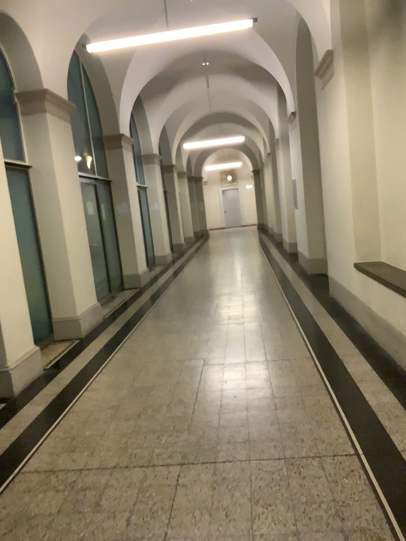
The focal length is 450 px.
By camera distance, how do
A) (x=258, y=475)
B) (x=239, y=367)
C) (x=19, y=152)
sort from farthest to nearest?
(x=19, y=152)
(x=239, y=367)
(x=258, y=475)

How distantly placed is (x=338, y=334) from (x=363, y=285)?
0.56m

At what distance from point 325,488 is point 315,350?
206 cm

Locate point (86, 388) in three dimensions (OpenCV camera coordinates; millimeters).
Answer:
(-1000, 1078, 3932)

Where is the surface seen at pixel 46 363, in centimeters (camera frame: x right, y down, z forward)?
(-160, 102, 467)

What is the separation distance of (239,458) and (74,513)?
94cm

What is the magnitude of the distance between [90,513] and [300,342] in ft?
9.19

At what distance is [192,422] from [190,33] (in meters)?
3.22

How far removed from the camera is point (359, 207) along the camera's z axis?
4902 mm

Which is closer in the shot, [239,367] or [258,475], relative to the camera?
[258,475]

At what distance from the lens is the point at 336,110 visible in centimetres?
491

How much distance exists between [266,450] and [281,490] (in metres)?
0.38

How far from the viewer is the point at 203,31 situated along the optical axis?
3965 mm

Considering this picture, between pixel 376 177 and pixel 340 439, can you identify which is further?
pixel 376 177

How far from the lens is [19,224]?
452 cm

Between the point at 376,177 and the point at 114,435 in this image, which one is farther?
the point at 376,177

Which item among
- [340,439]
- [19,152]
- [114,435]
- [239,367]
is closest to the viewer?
[340,439]

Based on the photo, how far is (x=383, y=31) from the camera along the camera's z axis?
13.2 feet

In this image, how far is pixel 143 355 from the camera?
4.72 m

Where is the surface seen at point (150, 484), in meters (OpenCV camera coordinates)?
(-0.29, 1.21, 2.49)

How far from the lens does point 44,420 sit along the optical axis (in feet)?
11.2

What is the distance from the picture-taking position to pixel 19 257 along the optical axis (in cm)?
442

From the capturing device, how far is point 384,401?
3145 millimetres
